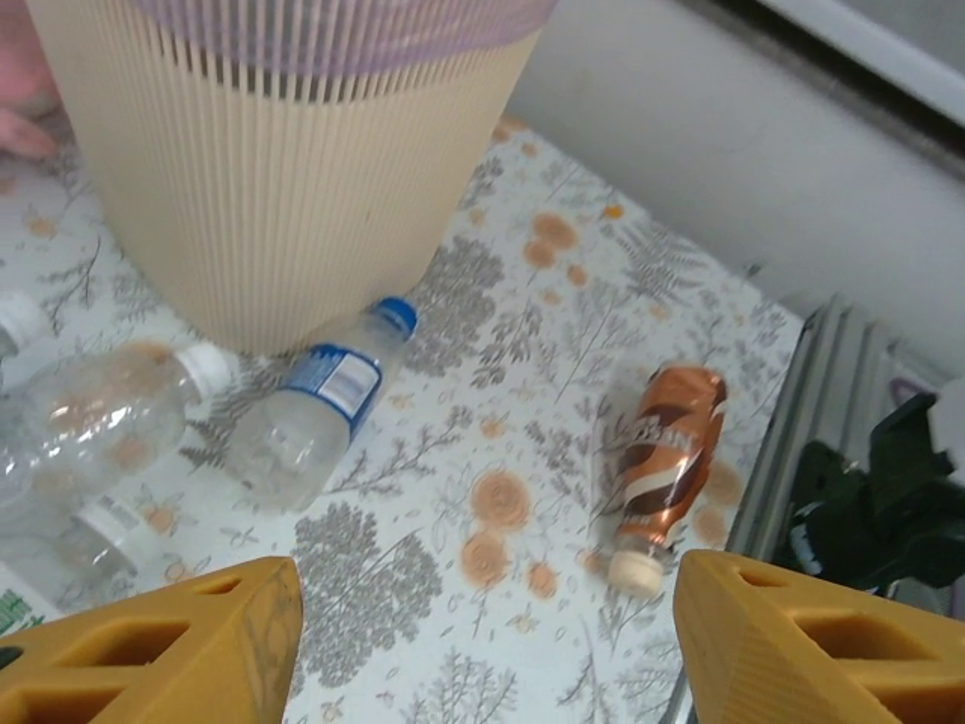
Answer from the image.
fingertip-to-bottle @ 290,441 lateral offset (inches; positive means right): -4
the bottle @ 290,441 ahead of fingertips along the tool axis (inches): 8
